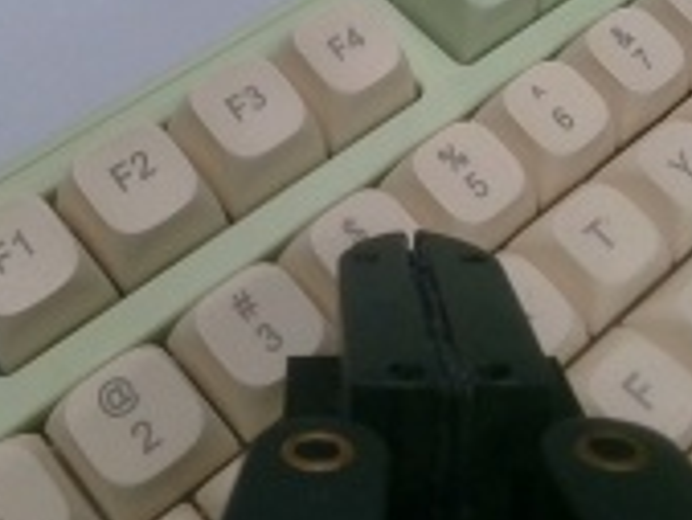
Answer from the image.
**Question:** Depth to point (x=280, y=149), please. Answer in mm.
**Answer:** Around 126 millimeters.

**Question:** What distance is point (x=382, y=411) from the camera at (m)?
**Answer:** Its depth is about 0.076 meters.

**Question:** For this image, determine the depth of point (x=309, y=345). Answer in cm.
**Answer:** Somewhere near 11.3 centimeters.

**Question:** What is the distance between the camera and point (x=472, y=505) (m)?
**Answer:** Roughly 0.076 meters.

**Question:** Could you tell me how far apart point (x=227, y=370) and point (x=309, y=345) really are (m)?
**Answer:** Approximately 0.011 meters.

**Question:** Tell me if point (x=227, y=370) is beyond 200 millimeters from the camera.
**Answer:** No

